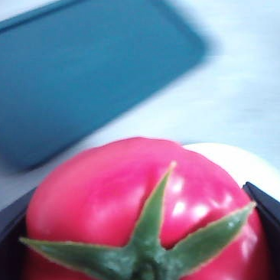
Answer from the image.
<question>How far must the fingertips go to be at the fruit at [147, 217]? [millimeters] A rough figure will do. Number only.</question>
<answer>32</answer>
